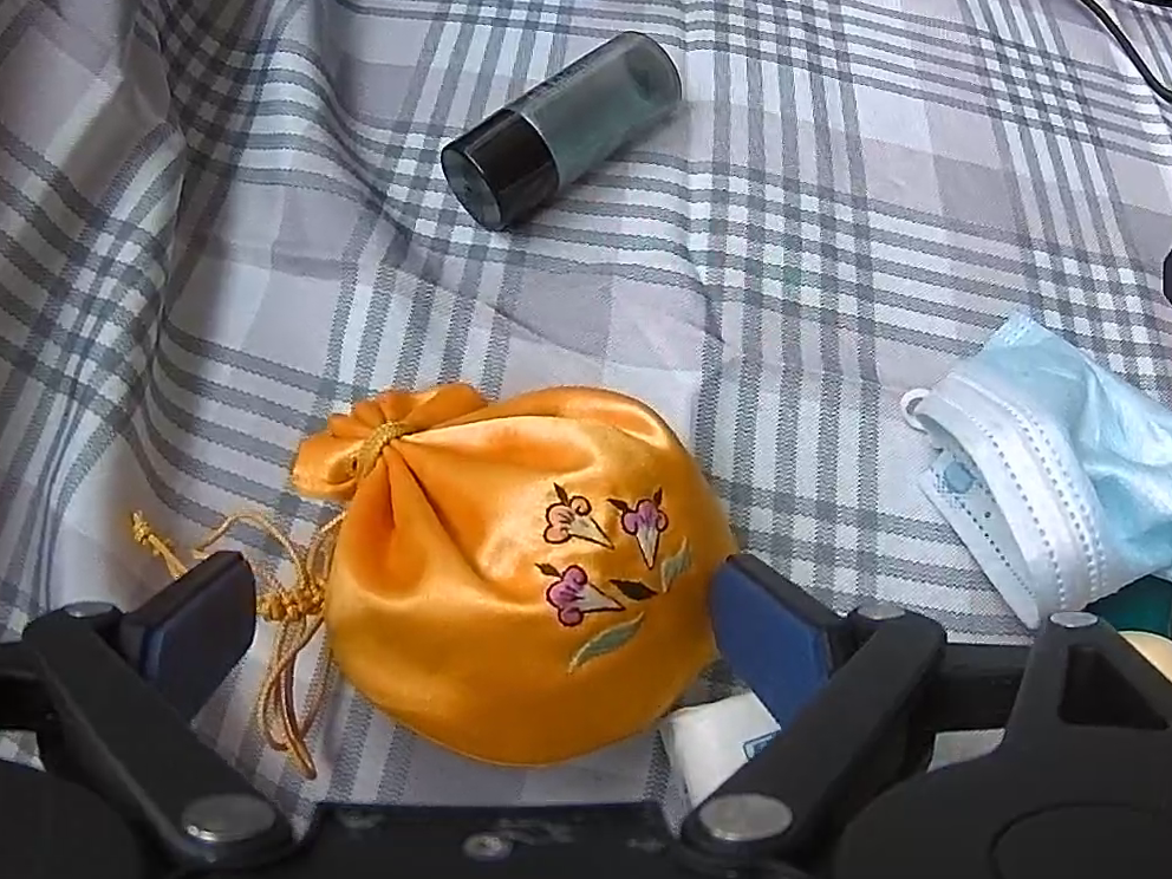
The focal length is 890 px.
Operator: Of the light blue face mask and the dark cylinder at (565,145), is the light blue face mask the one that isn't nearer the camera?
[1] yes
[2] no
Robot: 2
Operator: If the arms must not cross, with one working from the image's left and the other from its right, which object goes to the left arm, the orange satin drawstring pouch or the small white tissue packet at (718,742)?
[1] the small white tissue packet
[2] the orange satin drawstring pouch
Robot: 2
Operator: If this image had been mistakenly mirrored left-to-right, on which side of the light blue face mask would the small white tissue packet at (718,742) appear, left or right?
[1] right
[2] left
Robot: 1
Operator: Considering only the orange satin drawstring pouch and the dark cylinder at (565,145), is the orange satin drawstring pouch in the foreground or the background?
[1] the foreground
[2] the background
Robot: 1
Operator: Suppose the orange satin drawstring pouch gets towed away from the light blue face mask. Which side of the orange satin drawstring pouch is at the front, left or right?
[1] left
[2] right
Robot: 1
